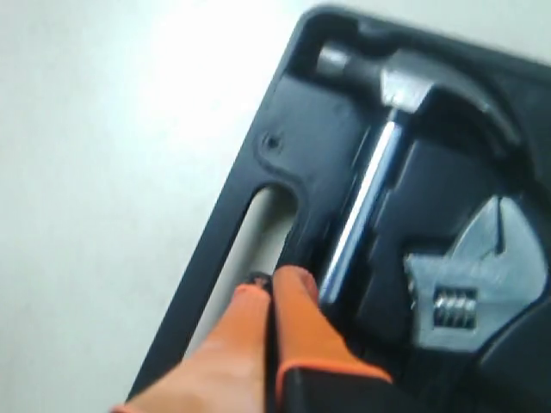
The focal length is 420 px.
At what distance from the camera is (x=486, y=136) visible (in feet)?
0.606

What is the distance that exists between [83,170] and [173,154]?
5.7 cm

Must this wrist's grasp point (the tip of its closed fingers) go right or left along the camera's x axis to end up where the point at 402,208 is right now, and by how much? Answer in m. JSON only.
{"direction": "right", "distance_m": 0.056}

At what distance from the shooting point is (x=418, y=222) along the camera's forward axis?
0.593 ft

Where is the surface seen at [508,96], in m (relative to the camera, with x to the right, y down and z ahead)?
(0.102, -0.040, 0.187)

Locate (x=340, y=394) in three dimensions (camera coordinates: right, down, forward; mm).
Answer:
(10, 31, 64)

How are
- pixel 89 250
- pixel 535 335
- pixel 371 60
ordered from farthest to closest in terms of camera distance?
pixel 89 250 > pixel 371 60 > pixel 535 335

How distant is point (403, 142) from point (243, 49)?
120mm

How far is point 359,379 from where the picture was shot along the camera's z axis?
0.068 m

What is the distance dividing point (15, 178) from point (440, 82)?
0.816 feet

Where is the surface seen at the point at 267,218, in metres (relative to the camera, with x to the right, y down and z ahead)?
(-0.004, 0.016, 0.226)

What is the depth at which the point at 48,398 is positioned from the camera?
0.734ft

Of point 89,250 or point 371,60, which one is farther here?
point 89,250

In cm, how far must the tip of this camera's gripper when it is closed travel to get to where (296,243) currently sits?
6.6

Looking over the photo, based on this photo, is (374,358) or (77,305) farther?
(77,305)

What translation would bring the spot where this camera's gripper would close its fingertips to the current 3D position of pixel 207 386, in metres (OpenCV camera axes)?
(-0.010, -0.002, -0.055)

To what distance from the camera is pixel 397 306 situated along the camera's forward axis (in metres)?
0.173

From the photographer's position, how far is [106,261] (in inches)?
9.37

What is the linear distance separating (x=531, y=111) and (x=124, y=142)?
213 mm

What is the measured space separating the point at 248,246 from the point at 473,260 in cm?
10.7

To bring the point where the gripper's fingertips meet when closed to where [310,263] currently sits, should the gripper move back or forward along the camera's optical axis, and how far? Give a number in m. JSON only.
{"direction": "forward", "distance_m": 0.063}

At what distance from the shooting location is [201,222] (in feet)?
0.765

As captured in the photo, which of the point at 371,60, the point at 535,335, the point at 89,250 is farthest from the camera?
the point at 89,250

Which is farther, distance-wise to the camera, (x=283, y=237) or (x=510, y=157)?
(x=283, y=237)

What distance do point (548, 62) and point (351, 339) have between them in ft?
0.557

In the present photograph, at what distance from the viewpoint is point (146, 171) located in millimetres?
248

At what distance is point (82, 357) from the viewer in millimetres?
227
